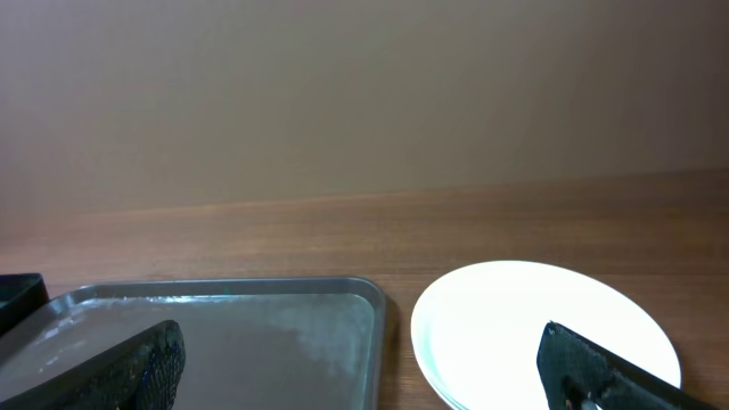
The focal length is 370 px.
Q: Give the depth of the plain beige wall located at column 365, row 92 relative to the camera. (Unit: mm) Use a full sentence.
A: Looking through the camera, the plain beige wall located at column 365, row 92 is about 570 mm away.
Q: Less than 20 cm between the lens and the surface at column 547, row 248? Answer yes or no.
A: no
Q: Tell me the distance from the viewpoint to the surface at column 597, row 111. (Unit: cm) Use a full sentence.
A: The z-distance from the camera to the surface at column 597, row 111 is 53.5 cm.
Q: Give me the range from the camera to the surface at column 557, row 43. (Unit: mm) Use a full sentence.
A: The camera sees the surface at column 557, row 43 at a depth of 505 mm.
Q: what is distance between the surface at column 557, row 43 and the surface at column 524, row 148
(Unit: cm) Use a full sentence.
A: The distance of the surface at column 557, row 43 from the surface at column 524, row 148 is about 15.2 cm.
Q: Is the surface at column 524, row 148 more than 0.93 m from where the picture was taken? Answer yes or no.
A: no
